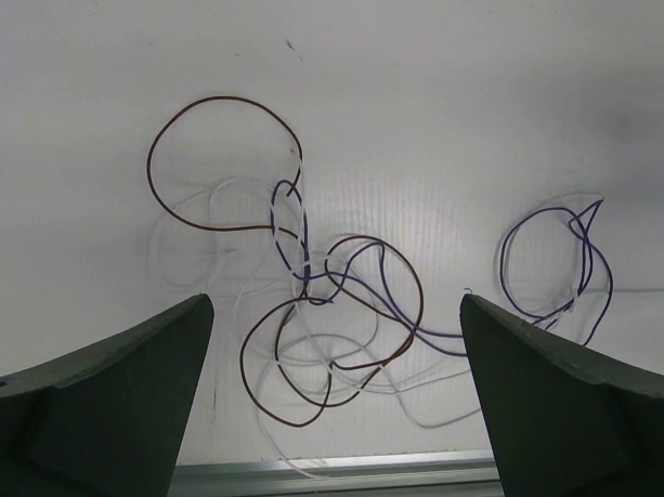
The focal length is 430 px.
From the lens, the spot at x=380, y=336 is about 28.8 cm away.
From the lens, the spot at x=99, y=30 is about 25.1 cm away.
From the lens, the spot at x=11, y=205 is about 25.1 cm away.
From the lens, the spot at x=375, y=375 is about 29.0 cm away.
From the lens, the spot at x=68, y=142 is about 25.3 cm away.
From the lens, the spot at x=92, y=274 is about 25.9 cm away.
